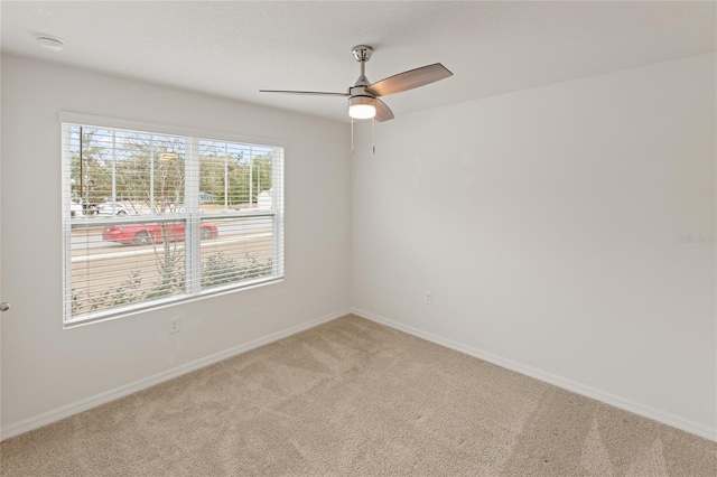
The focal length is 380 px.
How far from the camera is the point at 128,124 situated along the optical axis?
2.73m

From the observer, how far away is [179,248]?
3.19 m

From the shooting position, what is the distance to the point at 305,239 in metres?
4.11

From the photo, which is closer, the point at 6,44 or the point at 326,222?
the point at 6,44

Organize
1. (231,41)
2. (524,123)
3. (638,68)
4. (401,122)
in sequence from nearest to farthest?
(231,41)
(638,68)
(524,123)
(401,122)

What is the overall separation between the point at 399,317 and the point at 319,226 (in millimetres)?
1333

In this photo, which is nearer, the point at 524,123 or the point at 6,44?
the point at 6,44

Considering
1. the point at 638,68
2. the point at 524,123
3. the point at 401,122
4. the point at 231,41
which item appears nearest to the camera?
the point at 231,41

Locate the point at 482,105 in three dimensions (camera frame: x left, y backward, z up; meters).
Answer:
(-1.07, -3.28, 1.15)

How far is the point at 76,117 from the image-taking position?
8.20 feet

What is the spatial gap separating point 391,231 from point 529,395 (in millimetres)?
2036

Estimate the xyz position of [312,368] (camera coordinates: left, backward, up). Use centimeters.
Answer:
(40, -324, -111)

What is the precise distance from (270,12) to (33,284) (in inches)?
87.9

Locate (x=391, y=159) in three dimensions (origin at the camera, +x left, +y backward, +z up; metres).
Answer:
(-0.35, -4.05, 0.84)

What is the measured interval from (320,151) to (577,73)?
2.47 metres

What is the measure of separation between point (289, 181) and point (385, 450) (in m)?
2.61

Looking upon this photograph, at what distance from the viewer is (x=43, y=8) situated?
1.74m

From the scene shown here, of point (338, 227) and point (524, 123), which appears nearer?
point (524, 123)

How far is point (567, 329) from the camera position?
2936mm

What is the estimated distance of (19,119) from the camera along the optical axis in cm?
230

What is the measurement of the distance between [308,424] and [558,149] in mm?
2676

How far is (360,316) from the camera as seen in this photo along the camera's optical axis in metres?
4.55

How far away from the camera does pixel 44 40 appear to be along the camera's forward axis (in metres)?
2.04
